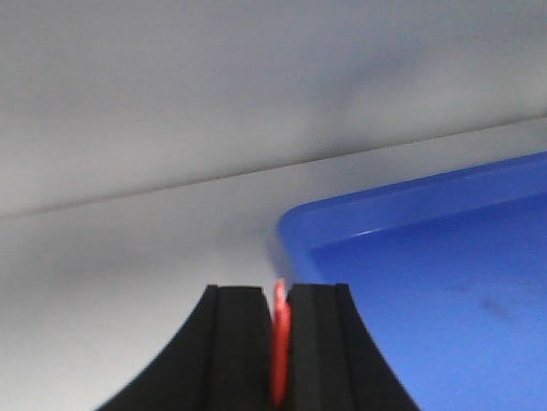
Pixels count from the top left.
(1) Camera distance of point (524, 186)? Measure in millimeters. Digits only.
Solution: 477
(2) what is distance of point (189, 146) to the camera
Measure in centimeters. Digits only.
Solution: 54.7
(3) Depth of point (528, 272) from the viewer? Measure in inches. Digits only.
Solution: 15.4
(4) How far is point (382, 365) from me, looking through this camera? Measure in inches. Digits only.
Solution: 3.6
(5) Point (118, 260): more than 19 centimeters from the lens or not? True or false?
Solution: true
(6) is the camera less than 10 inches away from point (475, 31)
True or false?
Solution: false
